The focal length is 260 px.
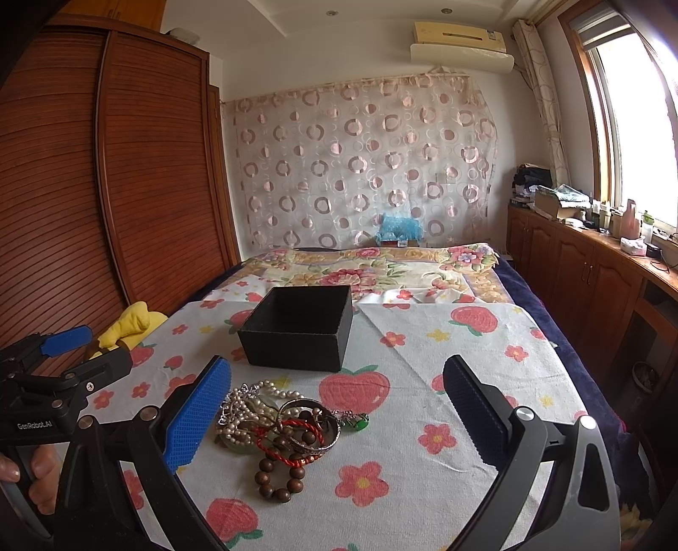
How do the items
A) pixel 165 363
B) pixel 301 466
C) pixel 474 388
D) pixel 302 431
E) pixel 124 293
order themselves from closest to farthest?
pixel 474 388, pixel 301 466, pixel 302 431, pixel 165 363, pixel 124 293

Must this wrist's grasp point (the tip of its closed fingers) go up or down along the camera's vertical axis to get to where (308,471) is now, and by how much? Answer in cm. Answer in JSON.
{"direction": "down", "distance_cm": 12.7}

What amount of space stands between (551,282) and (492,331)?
4.858 ft

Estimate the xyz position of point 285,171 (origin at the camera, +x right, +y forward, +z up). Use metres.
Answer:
(-0.450, 2.083, 0.995)

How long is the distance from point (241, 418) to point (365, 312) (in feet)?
0.87

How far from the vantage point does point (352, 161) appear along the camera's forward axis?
1.97 m

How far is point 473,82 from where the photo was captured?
1.44 meters

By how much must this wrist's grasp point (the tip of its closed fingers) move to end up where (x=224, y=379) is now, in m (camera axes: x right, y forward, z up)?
(-0.050, -0.028, -0.004)

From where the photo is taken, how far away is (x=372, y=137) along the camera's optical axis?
1.86 meters

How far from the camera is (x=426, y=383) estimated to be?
0.27 meters

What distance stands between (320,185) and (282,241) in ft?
2.10

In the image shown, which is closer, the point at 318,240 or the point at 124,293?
the point at 124,293

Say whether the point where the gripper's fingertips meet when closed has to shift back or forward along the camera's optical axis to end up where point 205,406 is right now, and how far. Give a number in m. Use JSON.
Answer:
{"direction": "back", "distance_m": 0.047}

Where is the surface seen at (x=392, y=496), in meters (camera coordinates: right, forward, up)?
(0.044, 0.156, -0.170)

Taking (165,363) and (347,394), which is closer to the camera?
(347,394)

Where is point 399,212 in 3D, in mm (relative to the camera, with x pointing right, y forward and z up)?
(522, 2097, 620)

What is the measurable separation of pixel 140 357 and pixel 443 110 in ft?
7.63

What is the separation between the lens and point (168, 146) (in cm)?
89.8

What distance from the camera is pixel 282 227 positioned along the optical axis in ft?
7.58

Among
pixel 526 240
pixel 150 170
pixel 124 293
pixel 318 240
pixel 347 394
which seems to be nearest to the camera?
pixel 347 394

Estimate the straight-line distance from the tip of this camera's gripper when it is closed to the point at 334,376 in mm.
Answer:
187

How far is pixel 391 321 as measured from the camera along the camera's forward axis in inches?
15.58

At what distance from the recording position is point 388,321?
15.61 inches

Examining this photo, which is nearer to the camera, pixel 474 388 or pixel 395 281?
pixel 474 388

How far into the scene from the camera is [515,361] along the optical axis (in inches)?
10.60

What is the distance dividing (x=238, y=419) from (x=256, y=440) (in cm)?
2.9

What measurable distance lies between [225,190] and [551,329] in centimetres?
254.9
